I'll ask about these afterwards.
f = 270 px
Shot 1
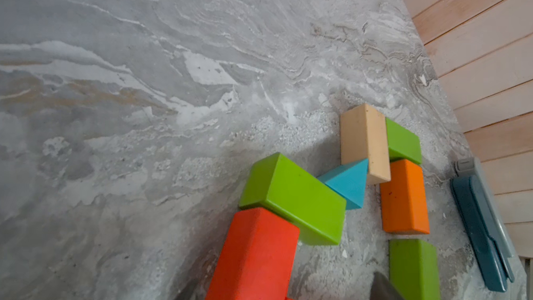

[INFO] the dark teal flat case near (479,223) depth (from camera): 34.3 cm
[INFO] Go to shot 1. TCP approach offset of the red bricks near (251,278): 1.8 cm
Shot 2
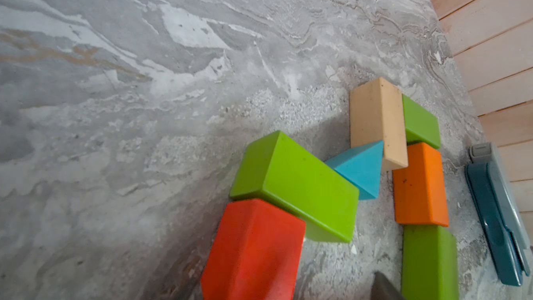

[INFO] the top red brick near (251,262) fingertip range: 1.5 cm
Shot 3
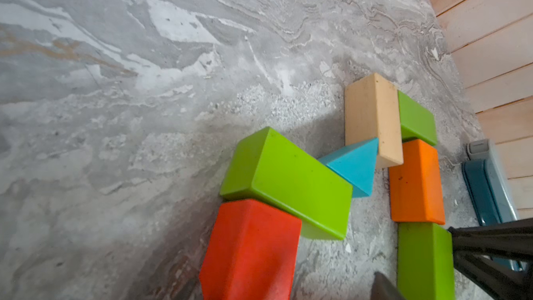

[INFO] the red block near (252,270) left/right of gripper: Left
